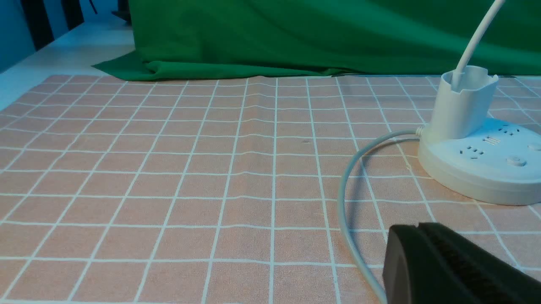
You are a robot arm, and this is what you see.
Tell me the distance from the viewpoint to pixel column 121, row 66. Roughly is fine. 67 centimeters
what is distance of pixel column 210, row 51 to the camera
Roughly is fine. 64 centimeters
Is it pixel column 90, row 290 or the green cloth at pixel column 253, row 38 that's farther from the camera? the green cloth at pixel column 253, row 38
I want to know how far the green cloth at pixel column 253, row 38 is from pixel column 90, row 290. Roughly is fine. 46 centimeters
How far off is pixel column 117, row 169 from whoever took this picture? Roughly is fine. 41 centimeters
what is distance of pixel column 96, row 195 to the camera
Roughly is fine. 37 centimeters
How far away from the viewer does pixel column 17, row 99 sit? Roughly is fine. 56 centimeters
